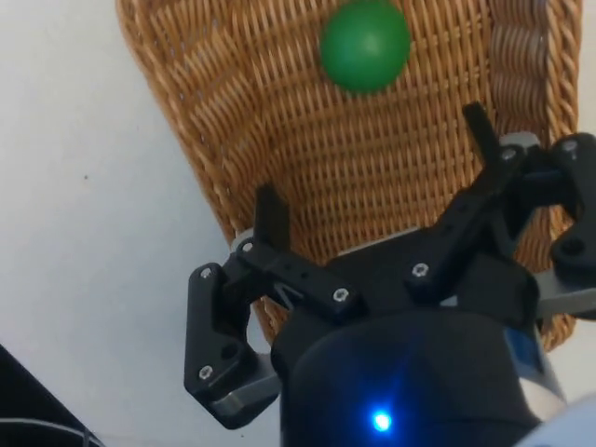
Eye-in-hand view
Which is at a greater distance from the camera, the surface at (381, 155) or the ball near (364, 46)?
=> That would be the surface at (381, 155).
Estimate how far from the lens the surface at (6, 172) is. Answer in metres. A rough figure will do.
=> About 0.39 m.
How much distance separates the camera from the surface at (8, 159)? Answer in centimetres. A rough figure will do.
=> Roughly 38 cm.
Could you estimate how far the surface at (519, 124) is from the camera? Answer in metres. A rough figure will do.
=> It's roughly 0.30 m from the lens.
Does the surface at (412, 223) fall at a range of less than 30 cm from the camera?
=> No
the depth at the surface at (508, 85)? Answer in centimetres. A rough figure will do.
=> Looks like 30 cm.
